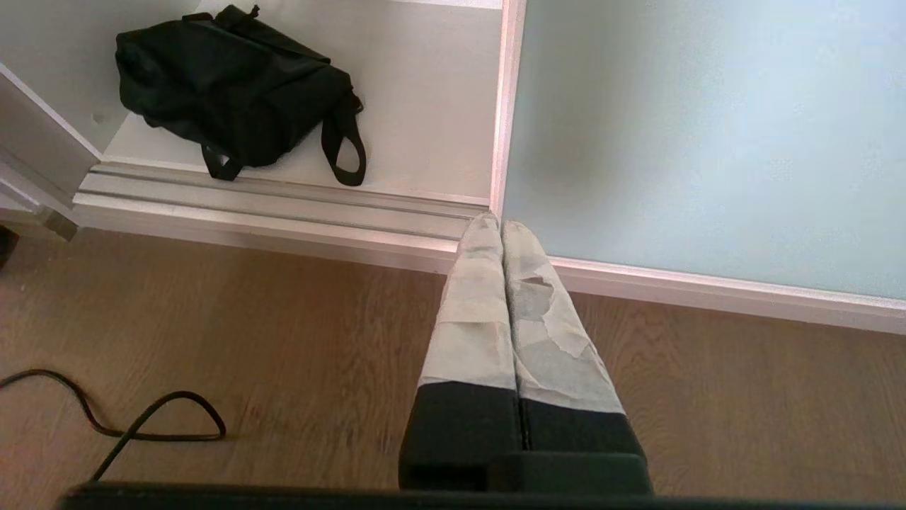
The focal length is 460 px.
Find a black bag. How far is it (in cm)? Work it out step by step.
Pixel: (234, 85)
Edge pixels: (119, 87), (359, 98)
Span in pixels = √((359 - 119)² + (98 - 87)²) = 240 px
Physical span ≈ 39.9 cm
Depth = focal length · physical span / span in pixels = 460 · 39.9 / 240 = 76.5 cm
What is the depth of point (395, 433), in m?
0.669
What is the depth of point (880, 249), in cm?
57.5
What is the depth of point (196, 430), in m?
0.673
